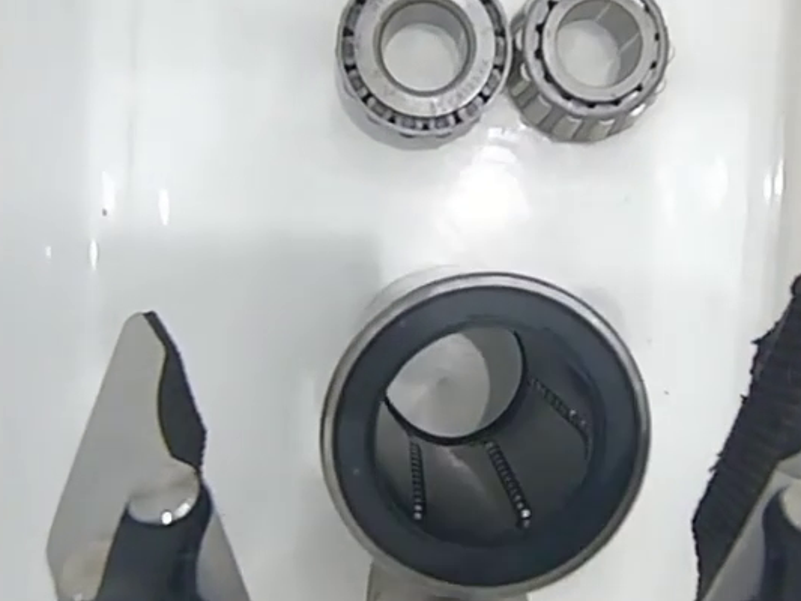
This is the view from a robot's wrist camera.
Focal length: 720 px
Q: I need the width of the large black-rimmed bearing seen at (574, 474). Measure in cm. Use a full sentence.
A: A gripper closing on the large black-rimmed bearing seen at (574, 474) needs an opening of about 5.1 cm.
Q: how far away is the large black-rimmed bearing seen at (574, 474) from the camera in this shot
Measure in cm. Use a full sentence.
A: The camera's distance to the large black-rimmed bearing seen at (574, 474) comes out to 11.9 cm.
